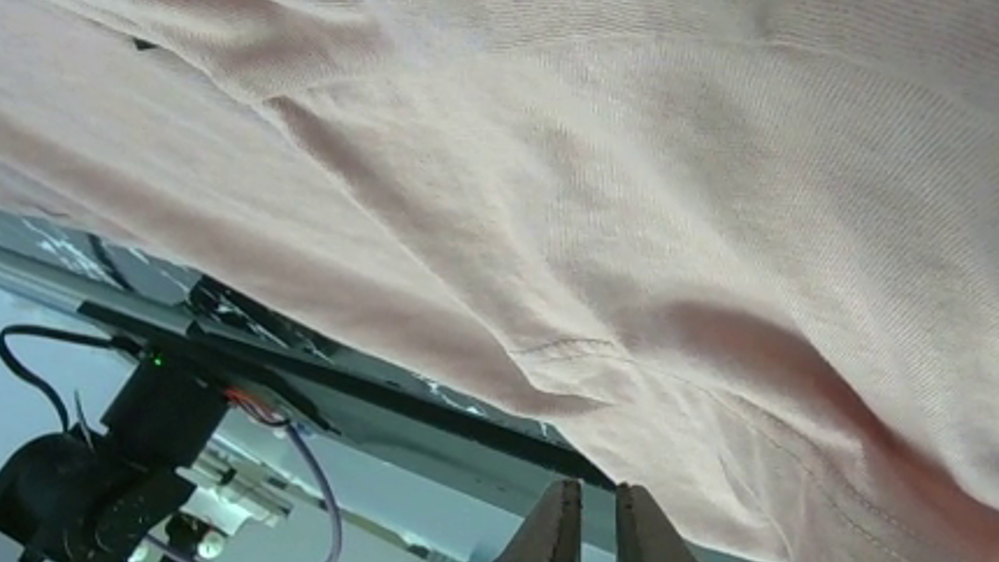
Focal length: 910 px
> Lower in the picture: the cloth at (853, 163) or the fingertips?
The fingertips
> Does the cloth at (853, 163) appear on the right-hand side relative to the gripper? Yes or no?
Yes
